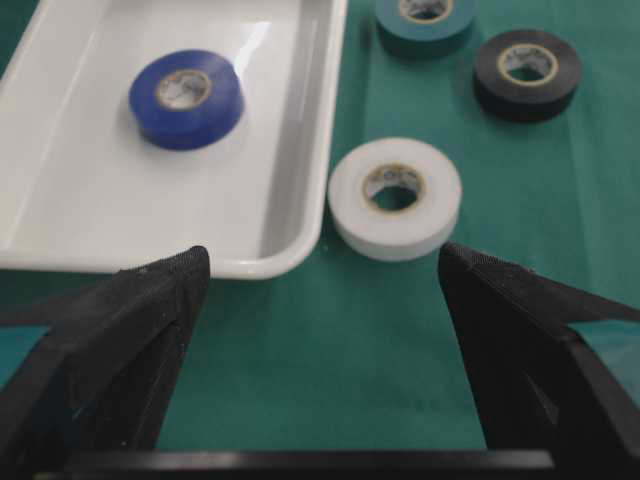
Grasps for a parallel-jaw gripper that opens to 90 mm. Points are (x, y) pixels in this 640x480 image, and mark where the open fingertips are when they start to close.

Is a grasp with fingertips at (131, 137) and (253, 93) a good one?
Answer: Yes

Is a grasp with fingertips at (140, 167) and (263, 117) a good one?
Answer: No

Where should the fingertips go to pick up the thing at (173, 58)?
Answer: [[126, 127], [250, 83]]

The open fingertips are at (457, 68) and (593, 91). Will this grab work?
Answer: Yes

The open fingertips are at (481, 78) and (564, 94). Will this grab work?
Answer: No

